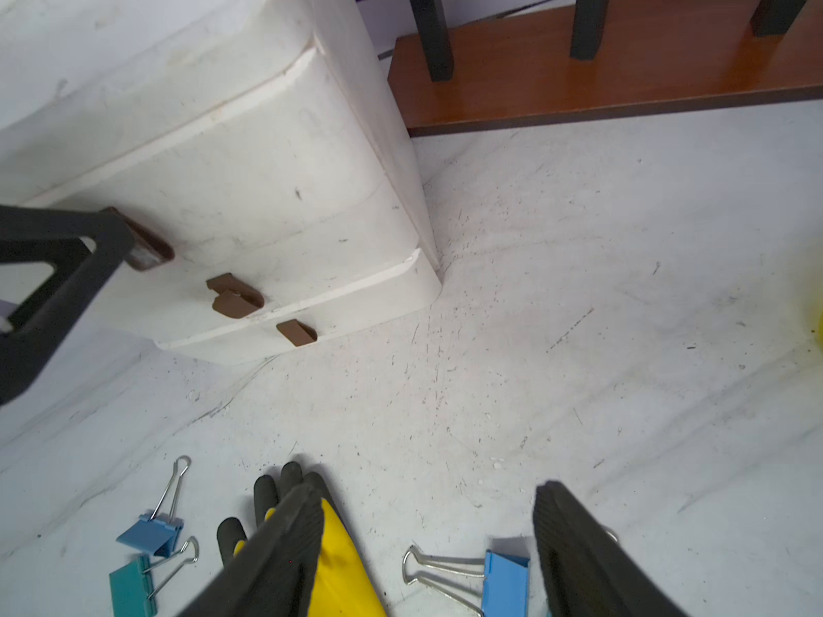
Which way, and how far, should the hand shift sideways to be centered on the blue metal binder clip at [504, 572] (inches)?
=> 2.2 right
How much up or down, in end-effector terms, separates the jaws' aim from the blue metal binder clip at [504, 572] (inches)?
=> 7.1 down
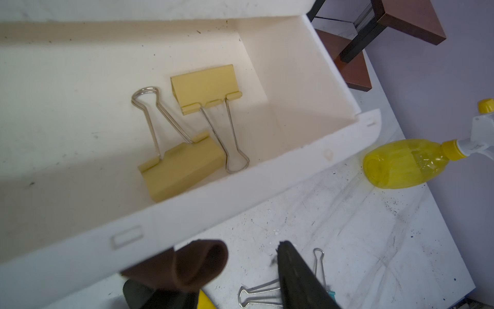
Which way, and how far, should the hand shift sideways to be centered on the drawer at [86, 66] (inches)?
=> 4.2 left
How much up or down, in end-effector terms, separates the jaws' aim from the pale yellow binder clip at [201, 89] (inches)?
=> 2.7 up
